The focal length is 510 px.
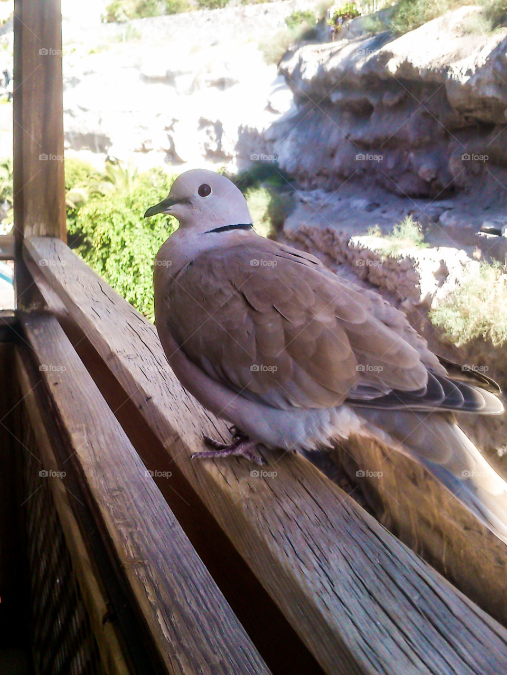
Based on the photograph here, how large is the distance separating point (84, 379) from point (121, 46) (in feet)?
33.3

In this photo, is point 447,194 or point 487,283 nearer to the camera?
point 487,283

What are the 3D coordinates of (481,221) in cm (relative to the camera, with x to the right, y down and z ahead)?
(234, -119, 527)

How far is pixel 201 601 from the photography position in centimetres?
39

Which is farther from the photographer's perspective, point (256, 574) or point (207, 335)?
point (207, 335)

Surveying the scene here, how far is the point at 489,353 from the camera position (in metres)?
4.19

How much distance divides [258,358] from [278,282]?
0.31ft

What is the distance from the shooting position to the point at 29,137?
1.34m

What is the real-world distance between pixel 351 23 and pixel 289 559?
769 centimetres

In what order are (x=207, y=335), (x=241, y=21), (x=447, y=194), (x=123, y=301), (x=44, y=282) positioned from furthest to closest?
(x=241, y=21) → (x=447, y=194) → (x=44, y=282) → (x=123, y=301) → (x=207, y=335)

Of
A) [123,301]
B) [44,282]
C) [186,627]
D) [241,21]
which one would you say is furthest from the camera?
[241,21]

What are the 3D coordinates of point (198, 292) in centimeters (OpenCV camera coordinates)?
(-7, -6, 63)

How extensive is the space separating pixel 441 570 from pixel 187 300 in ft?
1.31

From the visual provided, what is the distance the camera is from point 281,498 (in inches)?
18.8

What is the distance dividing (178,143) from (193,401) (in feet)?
28.7

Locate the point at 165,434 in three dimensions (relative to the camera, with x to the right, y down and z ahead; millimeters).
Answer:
(-105, 116, 614)

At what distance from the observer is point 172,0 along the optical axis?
8352 millimetres

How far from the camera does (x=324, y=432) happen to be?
64 cm

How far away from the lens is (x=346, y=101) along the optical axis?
22.8 ft

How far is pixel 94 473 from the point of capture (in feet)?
1.99

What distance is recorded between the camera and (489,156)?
5648 millimetres

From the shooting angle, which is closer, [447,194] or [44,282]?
[44,282]

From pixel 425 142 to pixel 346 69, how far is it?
1455 millimetres
